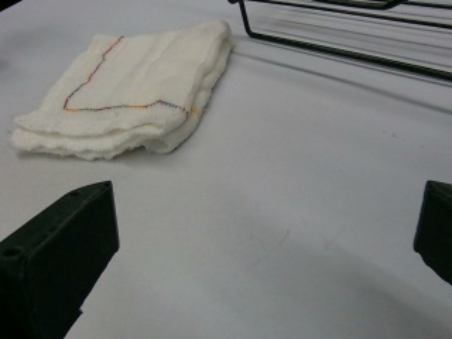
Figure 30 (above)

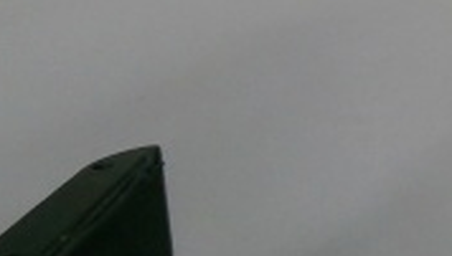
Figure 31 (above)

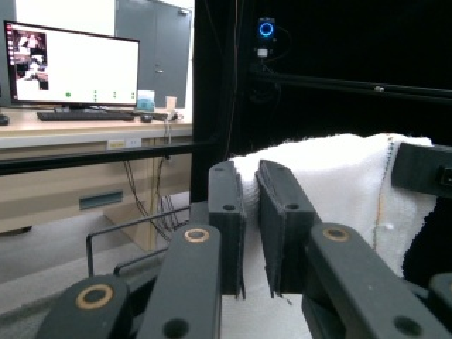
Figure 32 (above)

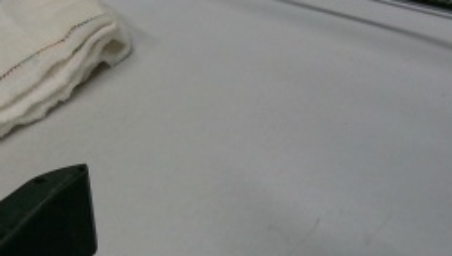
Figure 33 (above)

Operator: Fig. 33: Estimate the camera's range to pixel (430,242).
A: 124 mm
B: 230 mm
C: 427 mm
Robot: A
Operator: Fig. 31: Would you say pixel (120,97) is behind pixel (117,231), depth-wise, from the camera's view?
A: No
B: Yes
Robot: B
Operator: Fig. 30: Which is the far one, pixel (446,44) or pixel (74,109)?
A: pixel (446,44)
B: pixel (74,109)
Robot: B
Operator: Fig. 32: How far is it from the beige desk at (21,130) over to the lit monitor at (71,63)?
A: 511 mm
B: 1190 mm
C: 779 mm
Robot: A
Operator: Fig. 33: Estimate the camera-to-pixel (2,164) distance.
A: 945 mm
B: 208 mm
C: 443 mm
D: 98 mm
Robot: B
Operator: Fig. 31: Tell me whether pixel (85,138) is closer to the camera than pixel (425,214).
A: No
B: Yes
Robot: A
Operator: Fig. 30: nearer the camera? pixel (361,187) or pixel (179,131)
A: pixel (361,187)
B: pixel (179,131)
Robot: A
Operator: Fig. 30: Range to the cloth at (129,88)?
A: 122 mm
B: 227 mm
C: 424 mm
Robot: B
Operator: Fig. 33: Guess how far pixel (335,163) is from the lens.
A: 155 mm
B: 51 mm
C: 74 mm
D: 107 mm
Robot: A
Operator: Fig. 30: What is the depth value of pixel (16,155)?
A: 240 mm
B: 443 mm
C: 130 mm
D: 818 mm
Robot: A
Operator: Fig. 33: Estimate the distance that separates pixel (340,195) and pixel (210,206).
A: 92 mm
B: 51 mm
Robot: B
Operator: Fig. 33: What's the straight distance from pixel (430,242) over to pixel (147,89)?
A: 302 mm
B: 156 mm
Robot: B
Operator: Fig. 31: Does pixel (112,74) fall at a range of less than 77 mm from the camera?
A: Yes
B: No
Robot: B
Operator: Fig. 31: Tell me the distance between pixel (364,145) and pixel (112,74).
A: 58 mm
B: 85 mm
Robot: B
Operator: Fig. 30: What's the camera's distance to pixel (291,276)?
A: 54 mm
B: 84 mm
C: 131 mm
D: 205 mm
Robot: C
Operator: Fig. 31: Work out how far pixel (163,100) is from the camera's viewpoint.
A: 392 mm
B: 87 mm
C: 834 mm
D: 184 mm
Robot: D
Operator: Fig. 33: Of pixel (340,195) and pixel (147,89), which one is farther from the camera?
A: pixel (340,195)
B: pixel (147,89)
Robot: B
